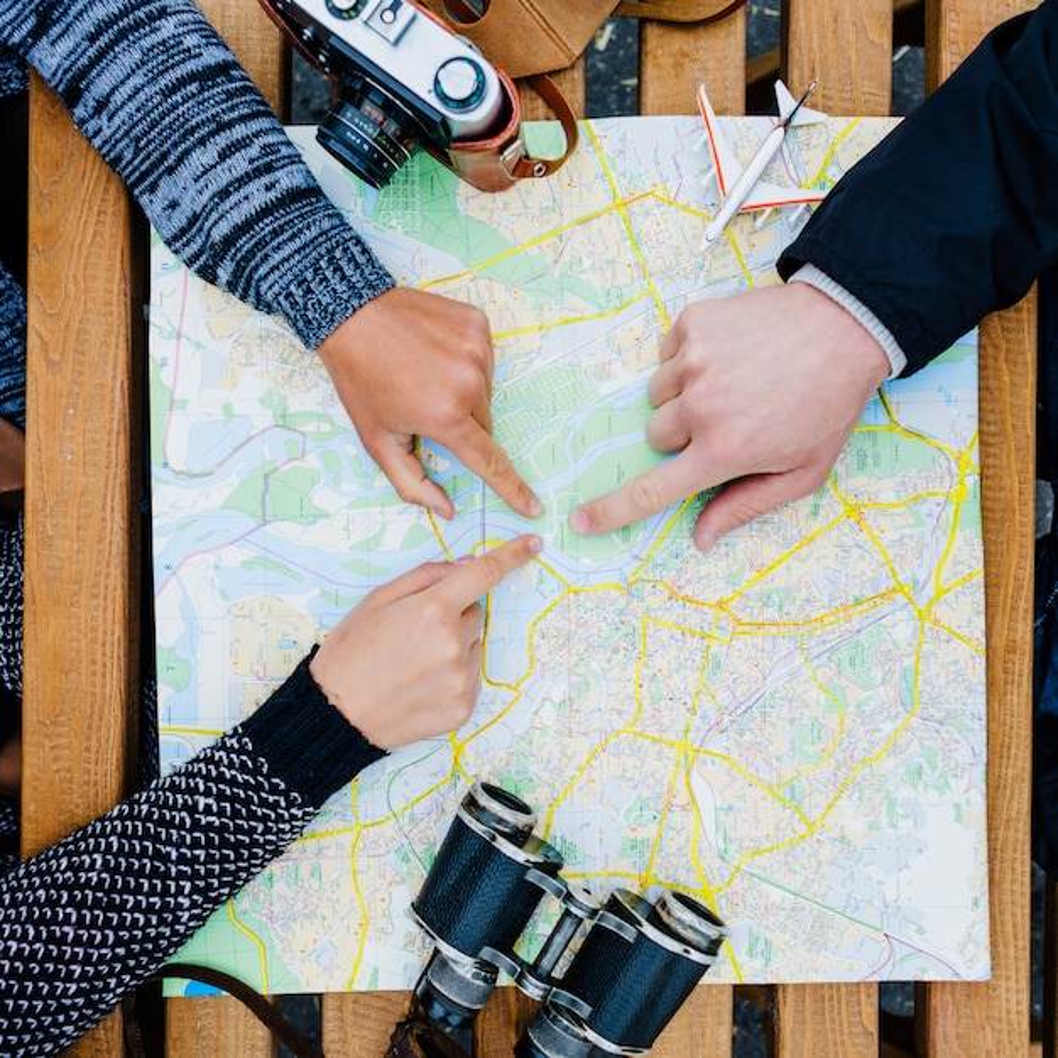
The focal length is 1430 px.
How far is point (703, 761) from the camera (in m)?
0.776
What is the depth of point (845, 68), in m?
0.786
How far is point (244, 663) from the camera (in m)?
0.779
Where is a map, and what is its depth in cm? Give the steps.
Location: (604, 638)
Opposite edges: (158, 266), (982, 881)
Apparent size = sqrt((982 - 158)**2 + (881 - 266)**2) = 1028 px
Real size ~ 56.1 cm
Distance = focal length * real size / apparent size = 1430 * 56.1 / 1028 = 78.0 cm
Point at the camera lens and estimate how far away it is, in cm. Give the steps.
Location: (369, 130)
Opposite edges: (338, 87), (398, 168)
Apparent size = sqrt((398 - 338)**2 + (168 - 87)**2) = 101 px
Real size ~ 5.1 cm
Distance = focal length * real size / apparent size = 1430 * 5.1 / 101 = 72.2 cm
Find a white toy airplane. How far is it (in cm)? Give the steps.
Location: (749, 178)
Opposite edges: (707, 247), (813, 81)
Apparent size = sqrt((813 - 707)**2 + (247 - 81)**2) = 197 px
Real size ~ 10.7 cm
Distance = focal length * real size / apparent size = 1430 * 10.7 / 197 = 77.7 cm
